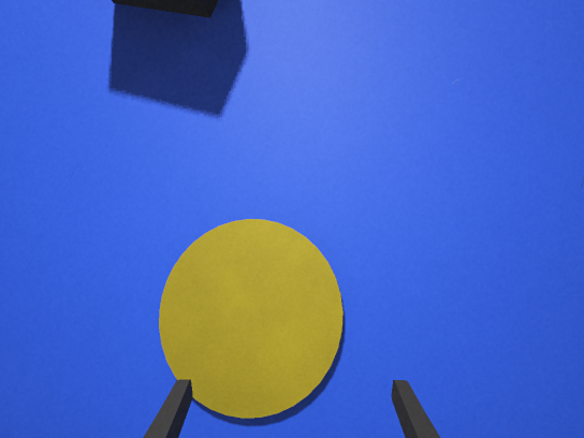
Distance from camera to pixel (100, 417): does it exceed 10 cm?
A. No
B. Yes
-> B
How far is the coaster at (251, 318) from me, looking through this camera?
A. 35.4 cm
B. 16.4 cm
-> B
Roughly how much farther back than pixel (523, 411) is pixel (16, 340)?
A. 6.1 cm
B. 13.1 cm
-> A
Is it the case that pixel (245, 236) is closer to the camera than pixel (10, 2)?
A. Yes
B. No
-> A
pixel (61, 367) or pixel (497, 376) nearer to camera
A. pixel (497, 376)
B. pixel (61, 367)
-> A
